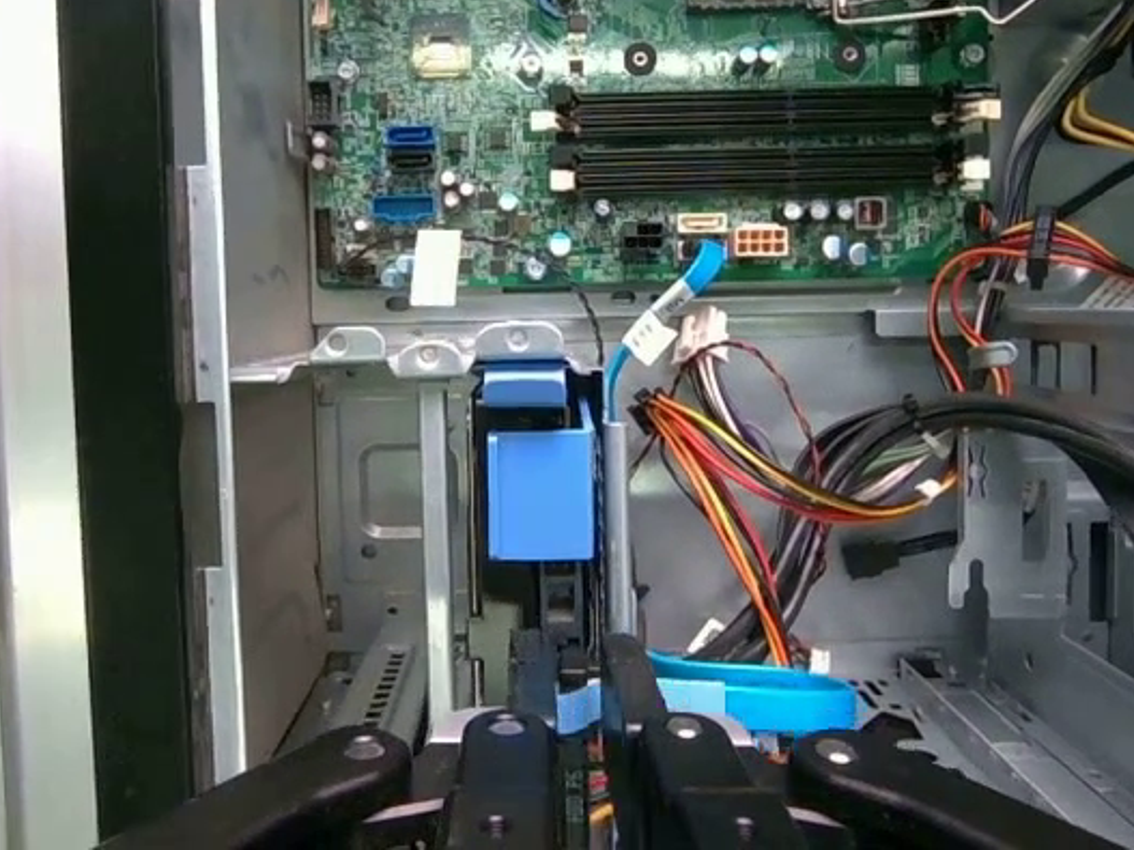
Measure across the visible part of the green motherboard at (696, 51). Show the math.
Actual size ≈ 24.1 cm
Opposite edges: (308, 51), (988, 51)
Apparent size = 988 - 308 = 680 px
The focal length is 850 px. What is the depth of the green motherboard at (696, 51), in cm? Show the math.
Distance = focal length × actual size / apparent size = 850 × 24.1 / 680 = 30.1 cm
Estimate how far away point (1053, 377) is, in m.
0.27
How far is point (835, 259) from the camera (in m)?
0.30
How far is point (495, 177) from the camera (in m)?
0.30
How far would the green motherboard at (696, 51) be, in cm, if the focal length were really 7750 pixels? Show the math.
Distance = focal length × actual size / apparent size = 7750 × 24.1 / 680 = 274.7 cm
